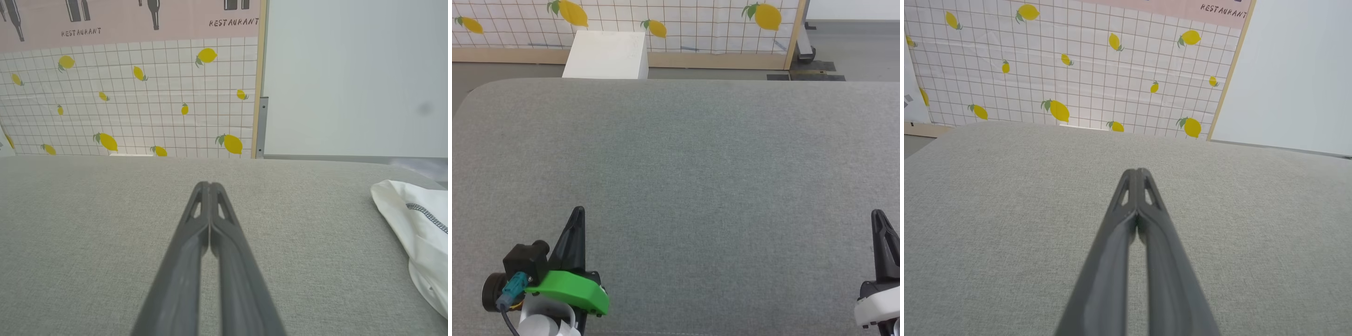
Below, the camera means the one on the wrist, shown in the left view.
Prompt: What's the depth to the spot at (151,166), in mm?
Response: 449 millimeters

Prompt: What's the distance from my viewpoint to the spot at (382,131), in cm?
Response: 113.1 centimeters

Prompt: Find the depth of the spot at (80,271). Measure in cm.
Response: 23.6 centimeters

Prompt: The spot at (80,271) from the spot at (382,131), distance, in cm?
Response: 129.7 centimeters

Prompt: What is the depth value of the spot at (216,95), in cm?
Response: 92.7 centimeters

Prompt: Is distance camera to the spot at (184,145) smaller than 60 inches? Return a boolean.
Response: true

